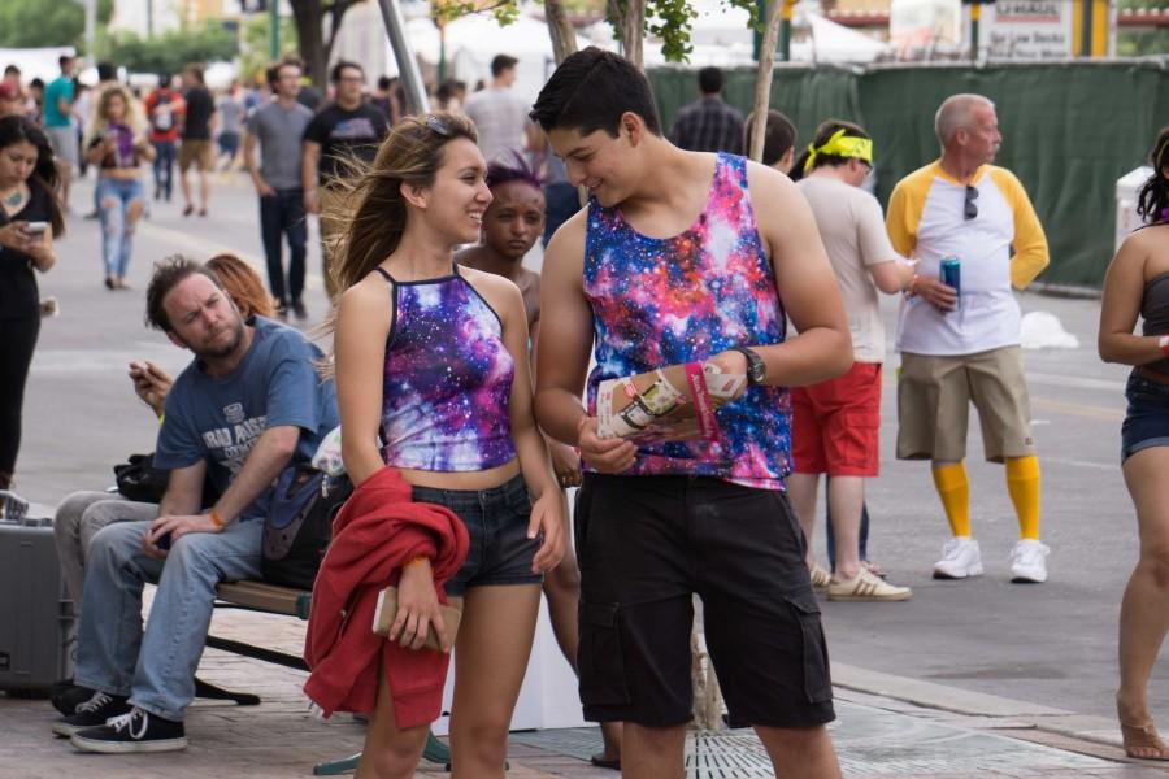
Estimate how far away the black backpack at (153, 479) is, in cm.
1068.5
